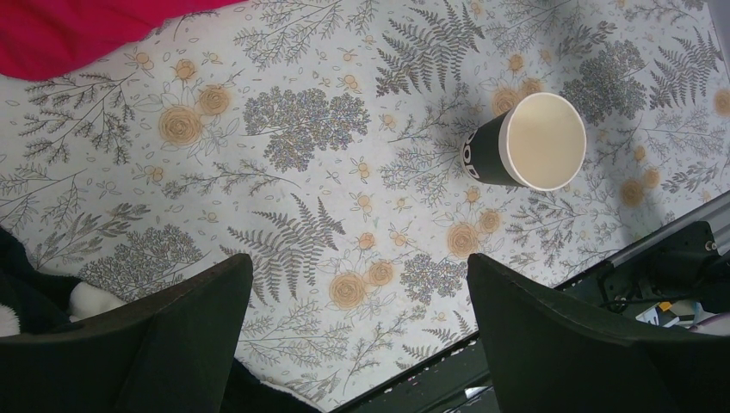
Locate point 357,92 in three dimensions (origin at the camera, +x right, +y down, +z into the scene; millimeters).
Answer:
(-10, -129, 404)

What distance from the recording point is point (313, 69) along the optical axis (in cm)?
39.2

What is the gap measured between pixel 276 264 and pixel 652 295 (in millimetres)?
494

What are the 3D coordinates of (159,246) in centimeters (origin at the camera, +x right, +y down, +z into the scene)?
(-20.1, 3.5, 35.7)

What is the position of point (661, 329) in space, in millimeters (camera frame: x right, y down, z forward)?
(58, 23, 72)

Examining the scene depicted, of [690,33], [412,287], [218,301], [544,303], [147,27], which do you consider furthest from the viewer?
[690,33]

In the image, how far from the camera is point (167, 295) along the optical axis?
0.319ft

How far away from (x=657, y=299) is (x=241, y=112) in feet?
1.870

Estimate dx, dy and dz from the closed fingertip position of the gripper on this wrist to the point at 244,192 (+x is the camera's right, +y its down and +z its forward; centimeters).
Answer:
(-12.2, -3.7, 22.7)

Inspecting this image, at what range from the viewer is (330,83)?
397 millimetres

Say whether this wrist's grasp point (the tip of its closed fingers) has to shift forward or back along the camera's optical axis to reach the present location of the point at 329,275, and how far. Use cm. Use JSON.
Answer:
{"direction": "forward", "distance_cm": 24.9}

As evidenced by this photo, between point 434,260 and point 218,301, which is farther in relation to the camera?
point 434,260

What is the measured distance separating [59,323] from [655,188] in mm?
688

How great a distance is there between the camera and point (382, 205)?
412 mm

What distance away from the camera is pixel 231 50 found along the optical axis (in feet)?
1.219

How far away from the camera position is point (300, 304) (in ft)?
1.282

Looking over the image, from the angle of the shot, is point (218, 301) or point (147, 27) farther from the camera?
point (147, 27)

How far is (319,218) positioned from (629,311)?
0.429 m

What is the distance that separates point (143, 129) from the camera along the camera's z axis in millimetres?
353

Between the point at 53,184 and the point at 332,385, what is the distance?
0.335 meters

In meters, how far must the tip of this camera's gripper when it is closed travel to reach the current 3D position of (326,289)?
0.260

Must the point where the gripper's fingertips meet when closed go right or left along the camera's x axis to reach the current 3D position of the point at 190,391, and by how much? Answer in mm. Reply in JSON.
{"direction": "left", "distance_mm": 44}

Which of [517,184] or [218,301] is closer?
[218,301]

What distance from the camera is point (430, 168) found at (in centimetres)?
42.6

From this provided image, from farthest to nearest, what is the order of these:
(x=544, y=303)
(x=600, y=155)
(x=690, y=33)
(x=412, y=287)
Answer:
(x=690, y=33) → (x=600, y=155) → (x=412, y=287) → (x=544, y=303)

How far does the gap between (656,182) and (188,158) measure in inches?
23.51

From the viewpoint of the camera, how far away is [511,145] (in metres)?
0.376
